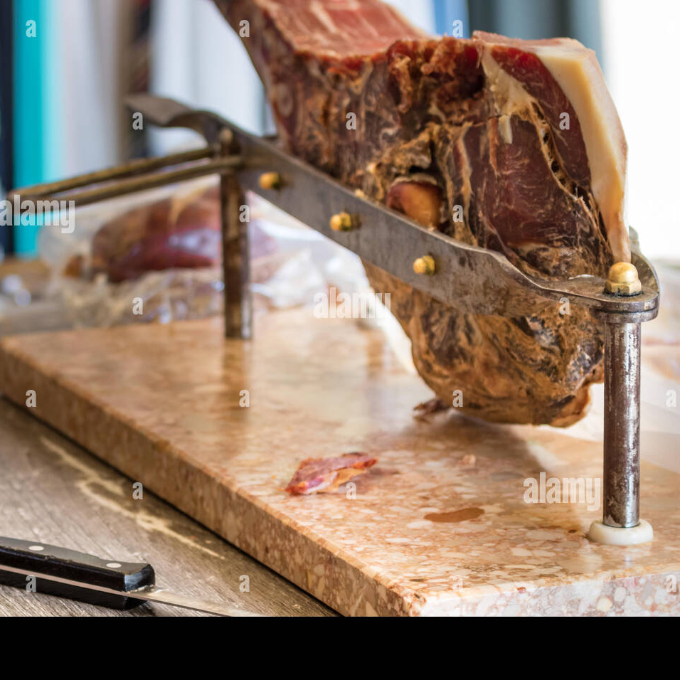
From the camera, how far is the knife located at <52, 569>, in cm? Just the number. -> 82.9
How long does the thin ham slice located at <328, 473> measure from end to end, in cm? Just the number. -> 4.9
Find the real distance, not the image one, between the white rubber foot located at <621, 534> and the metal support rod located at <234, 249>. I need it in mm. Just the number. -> 472
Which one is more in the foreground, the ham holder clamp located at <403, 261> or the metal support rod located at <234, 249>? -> ham holder clamp
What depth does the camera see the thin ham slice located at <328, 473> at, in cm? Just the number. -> 89.9
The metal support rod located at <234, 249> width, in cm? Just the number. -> 1.8
